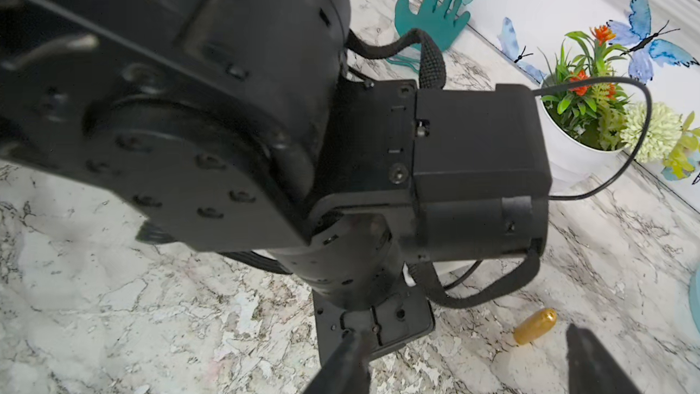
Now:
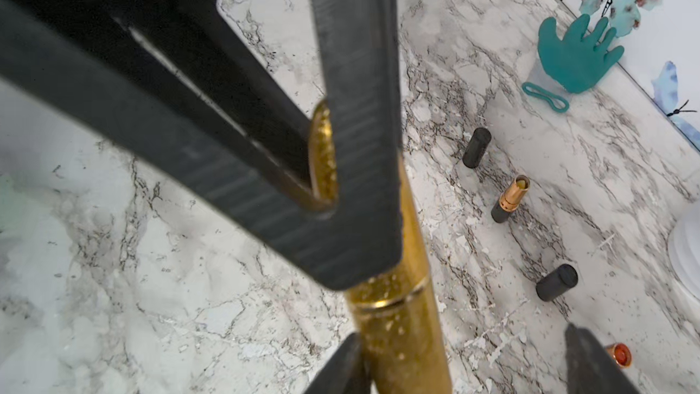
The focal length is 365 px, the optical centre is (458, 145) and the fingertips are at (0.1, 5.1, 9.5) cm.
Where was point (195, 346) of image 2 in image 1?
[104, 325]
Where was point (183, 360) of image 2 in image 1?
[94, 338]
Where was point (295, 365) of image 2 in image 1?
[207, 314]
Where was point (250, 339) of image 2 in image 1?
[159, 306]
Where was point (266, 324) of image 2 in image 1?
[172, 291]
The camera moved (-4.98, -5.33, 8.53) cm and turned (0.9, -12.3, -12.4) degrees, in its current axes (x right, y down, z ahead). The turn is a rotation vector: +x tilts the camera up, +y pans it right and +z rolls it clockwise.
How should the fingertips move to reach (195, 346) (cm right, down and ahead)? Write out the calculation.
Same point in image 1: (104, 325)
Lens distortion: small
Without the rotation = (104, 325) rotated by (-0.9, 12.3, 12.4) degrees = (206, 242)
Shift in y = 242 − 346 = -104 px
Pixels from centre = 242 − 145 = 97 px
Depth = (focal length × move down − pixels from centre × move ahead) ÷ shift = (365 × (-5.33) − 97 × 8.53) ÷ (-104) = (-1945.45 − 827.41) ÷ (-104) = -2772.86 ÷ (-104) = 26.7 cm
Right of the camera ≈ -19.3 cm
Down from the camera ≈ 13.8 cm
From the fingertips = (right, down, depth) − fingertips = (-19.3, 13.8, 26.7) − (0.1, 5.1, 9.5) = (-19.4, 8.7, 17.2) cm
Between the fingers? no
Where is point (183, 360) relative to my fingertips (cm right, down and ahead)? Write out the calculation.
Same point in image 1: (94, 338)
Lens distortion: small
Without the rotation = (94, 338) rotated by (-0.9, 12.3, 12.4) degrees = (196, 250)
Shift in y = 250 − 360 = -110 px
Pixels from centre = 250 − 145 = 105 px
Depth = (focal length × move down − pixels from centre × move ahead) ÷ shift = (365 × (-5.33) − 105 × 8.53) ÷ (-110) = (-1945.45 − 895.65) ÷ (-110) = -2841.1 ÷ (-110) = 25.8 cm
Right of the camera ≈ -19.5 cm
Down from the camera ≈ 14.2 cm
From the fingertips = (right, down, depth) − fingertips = (-19.5, 14.2, 25.8) − (0.1, 5.1, 9.5) = (-19.6, 9.1, 16.3) cm
Between the fingers? no
